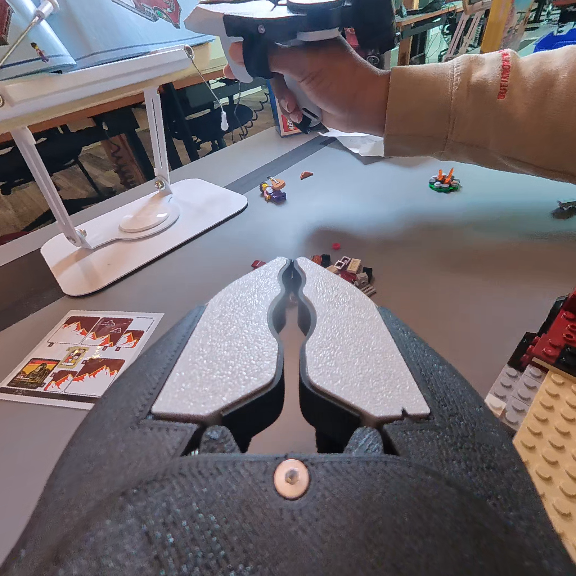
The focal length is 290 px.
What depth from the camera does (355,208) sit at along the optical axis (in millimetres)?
327

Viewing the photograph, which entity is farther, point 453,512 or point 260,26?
point 260,26

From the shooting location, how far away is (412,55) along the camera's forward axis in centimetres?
339.2

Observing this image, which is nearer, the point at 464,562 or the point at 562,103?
the point at 464,562

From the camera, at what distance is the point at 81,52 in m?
0.224

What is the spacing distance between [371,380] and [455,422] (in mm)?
19

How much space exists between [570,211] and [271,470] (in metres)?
0.362

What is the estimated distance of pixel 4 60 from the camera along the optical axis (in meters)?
0.184

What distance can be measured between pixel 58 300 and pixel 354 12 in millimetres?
363

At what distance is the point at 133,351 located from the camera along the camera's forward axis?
226 millimetres

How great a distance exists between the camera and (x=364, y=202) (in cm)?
33.6

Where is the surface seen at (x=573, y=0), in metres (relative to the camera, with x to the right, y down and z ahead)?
(1.802, -1.817, 1.739)

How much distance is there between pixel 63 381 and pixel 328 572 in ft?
0.796

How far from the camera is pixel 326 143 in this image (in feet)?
1.630

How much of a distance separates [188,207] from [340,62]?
0.243 m

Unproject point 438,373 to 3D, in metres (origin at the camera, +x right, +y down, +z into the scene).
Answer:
(0.038, 0.021, 0.074)

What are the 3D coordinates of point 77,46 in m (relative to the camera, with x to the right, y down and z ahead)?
(-0.162, -0.187, 0.221)

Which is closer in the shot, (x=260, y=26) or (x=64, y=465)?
(x=64, y=465)

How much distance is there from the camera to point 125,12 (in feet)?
0.824

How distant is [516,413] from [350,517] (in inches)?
5.48

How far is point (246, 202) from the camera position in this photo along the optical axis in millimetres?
369
